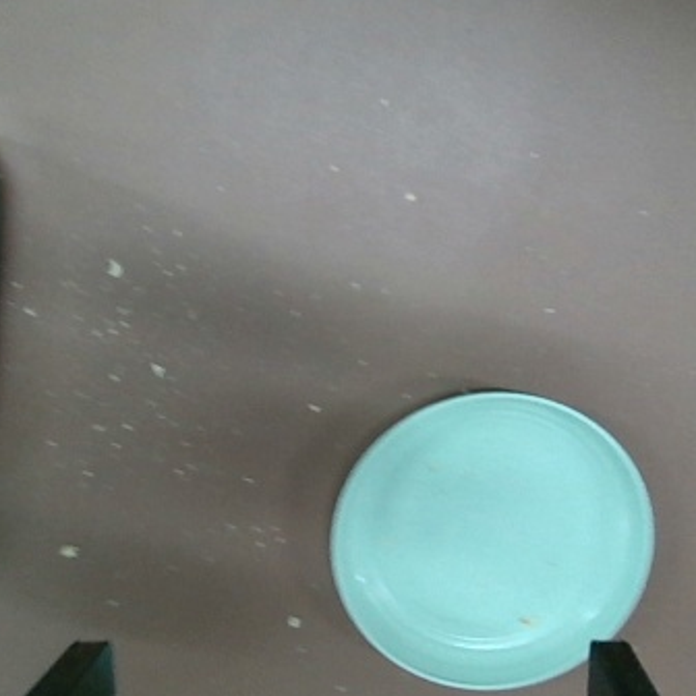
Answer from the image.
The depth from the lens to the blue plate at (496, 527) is 51.9 cm.
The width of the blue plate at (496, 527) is 20.2 cm.
